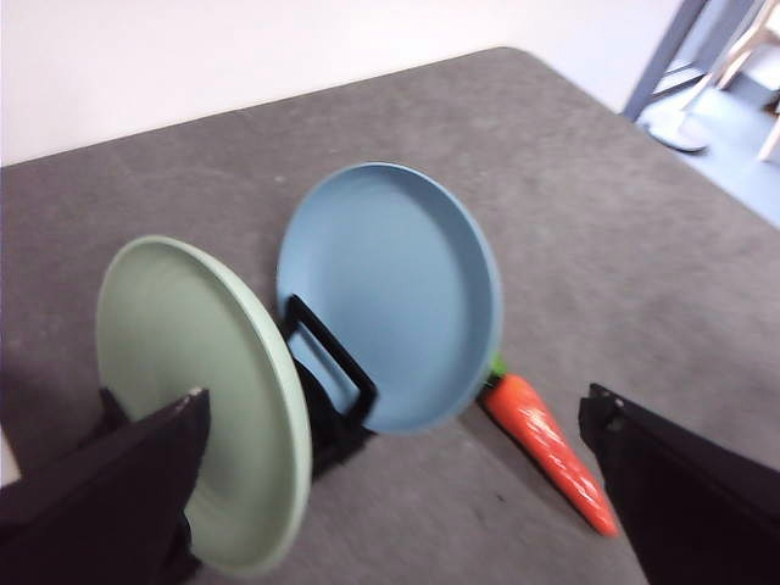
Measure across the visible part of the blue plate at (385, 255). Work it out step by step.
True span ≈ 19.8 cm
Edge pixels: (319, 186), (474, 397)
Apparent span = √((474 − 319)² + (397 − 186)²) = 262 px
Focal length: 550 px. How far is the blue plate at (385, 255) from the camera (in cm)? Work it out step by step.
Distance from the camera = focal length × true span / apparent span = 550 × 19.8 / 262 = 41.6 cm
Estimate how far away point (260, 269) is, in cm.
53.5
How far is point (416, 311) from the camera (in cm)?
41.8
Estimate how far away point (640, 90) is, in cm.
147.8
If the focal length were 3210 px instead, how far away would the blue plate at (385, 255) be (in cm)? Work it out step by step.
Distance from the camera = focal length × true span / apparent span = 3210 × 19.8 / 262 = 242.6 cm
